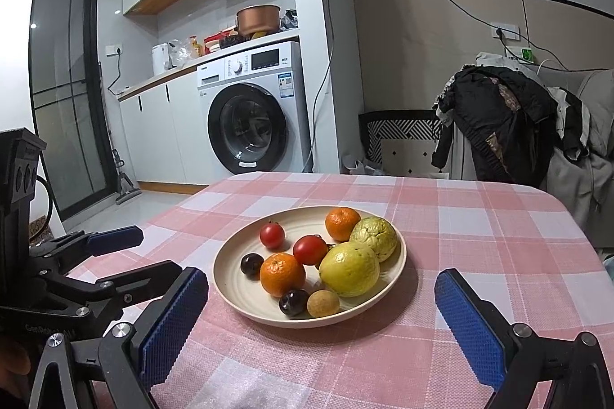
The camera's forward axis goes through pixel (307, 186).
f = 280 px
What are the coordinates, in metres, of the small brown longan in a camera-centered frame with axes x right, y down, z forward?
Answer:
[0.001, 0.083, 0.203]
Tell me the coordinates of the yellow-green guava in the camera's frame of reference, where the axes are x right, y down, z forward, in metres.
Answer:
[0.022, 0.058, 0.212]
